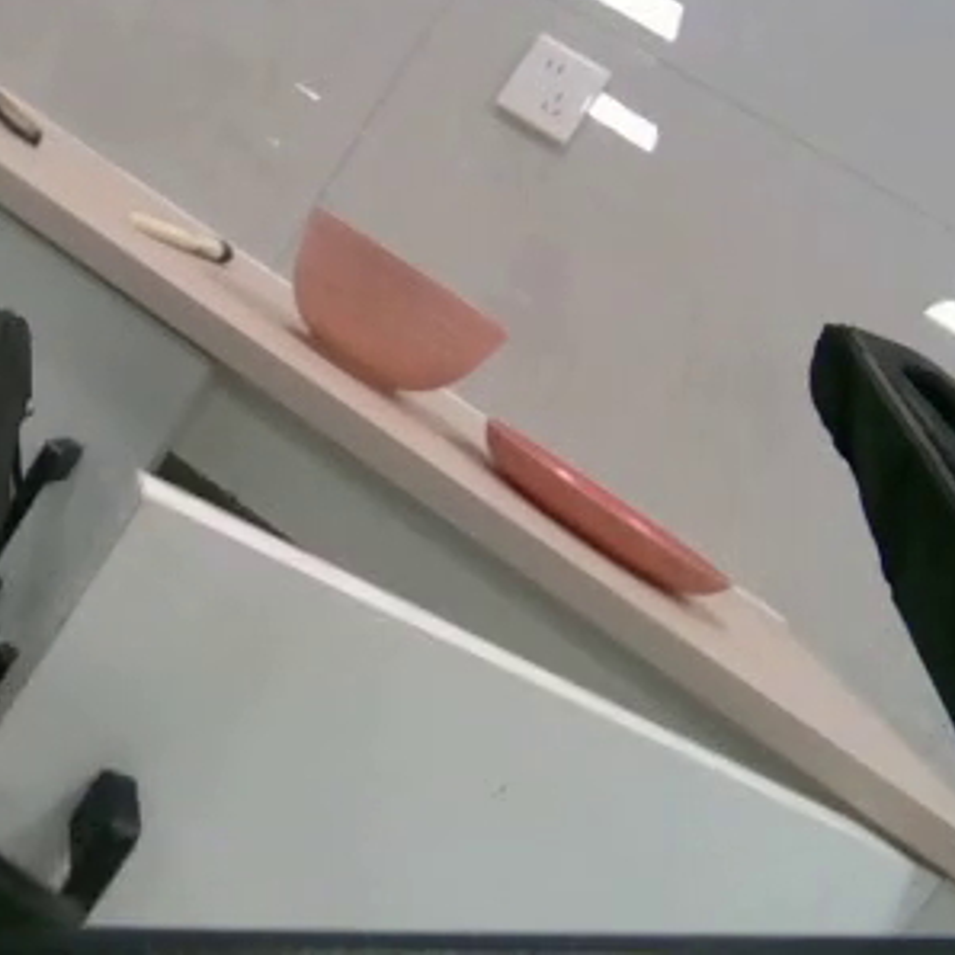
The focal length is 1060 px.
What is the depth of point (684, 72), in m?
1.023
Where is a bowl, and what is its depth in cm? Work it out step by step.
Position in the image: (395, 328)
Endpoints: (295, 263), (464, 374)
Size in the image = √((464 − 295)² + (374 − 263)²) = 202 px
Physical size ≈ 12.2 cm
Depth = focal length × physical size ÷ size in the image = 1060 × 12.2 ÷ 202 = 64.0 cm
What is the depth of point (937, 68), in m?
0.972
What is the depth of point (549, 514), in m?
0.576
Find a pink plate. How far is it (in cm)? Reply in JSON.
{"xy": [552, 485], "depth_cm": 57.0}
